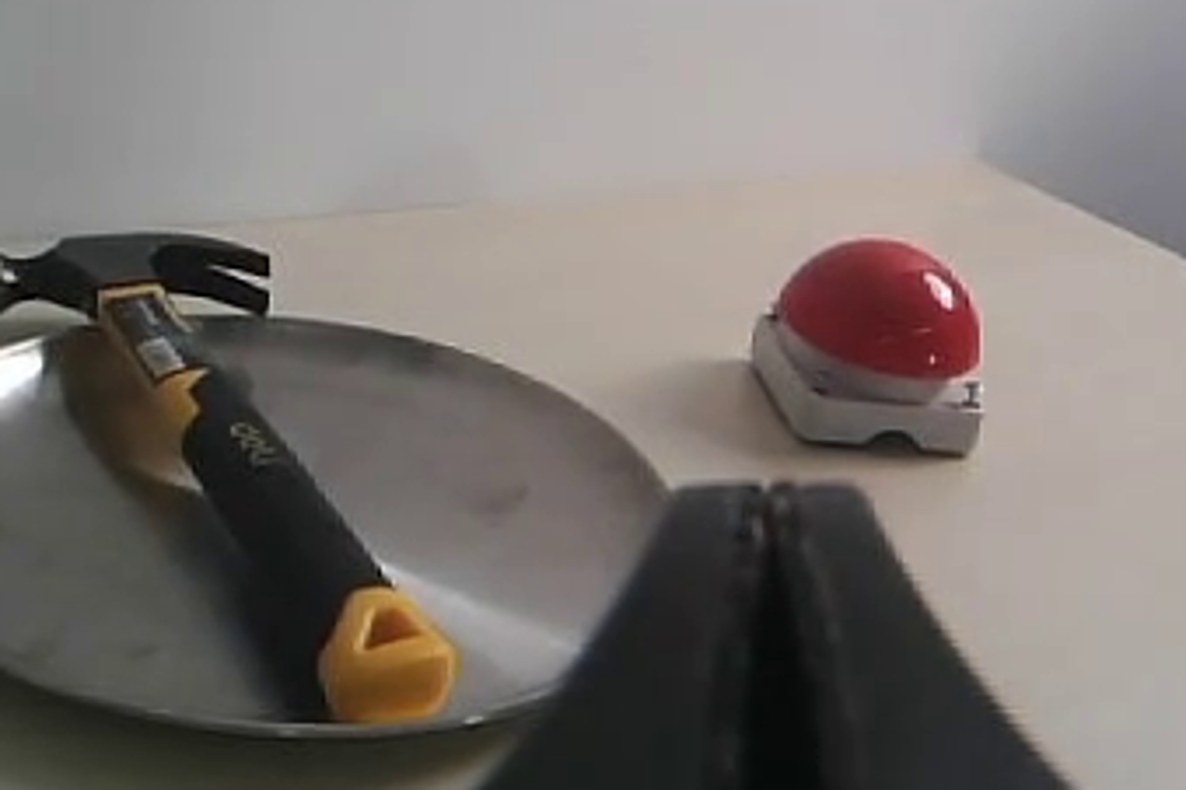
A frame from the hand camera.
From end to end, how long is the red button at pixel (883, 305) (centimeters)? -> 8.4
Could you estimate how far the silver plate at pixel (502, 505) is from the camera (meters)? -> 0.615
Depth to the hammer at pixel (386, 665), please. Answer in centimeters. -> 46.3
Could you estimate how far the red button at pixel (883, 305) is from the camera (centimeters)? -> 70.7
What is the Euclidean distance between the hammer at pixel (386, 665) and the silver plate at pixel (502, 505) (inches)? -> 6.0
